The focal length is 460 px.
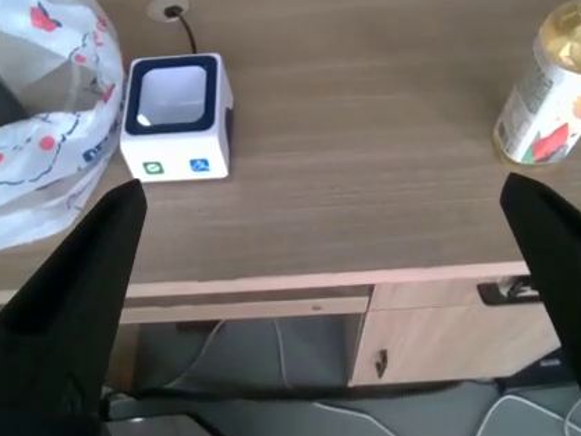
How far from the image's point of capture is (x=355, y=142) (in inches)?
18.11

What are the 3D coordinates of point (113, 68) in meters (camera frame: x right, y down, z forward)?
(-0.168, -0.142, 0.427)

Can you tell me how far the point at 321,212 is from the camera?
0.417 m

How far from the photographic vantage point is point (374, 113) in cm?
48.2

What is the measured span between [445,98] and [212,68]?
24.8 centimetres

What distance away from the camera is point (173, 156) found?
0.420 m

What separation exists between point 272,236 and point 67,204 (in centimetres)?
19.6

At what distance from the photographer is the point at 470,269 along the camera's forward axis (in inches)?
15.61

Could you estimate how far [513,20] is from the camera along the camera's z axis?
0.557m

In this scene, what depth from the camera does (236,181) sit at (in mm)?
439

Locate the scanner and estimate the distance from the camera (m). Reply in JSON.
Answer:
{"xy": [176, 113], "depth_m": 0.416}

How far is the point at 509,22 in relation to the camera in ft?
1.819

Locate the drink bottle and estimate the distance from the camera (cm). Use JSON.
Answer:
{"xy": [566, 70], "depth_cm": 33.8}

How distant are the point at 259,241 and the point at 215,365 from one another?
712 millimetres

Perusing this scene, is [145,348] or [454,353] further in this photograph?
[145,348]

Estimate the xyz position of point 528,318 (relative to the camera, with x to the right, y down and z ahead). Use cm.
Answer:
(31.2, 13.2, 59.5)

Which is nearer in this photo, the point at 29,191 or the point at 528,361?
the point at 29,191

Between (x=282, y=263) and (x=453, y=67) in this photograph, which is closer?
(x=282, y=263)

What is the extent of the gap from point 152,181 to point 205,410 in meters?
0.710
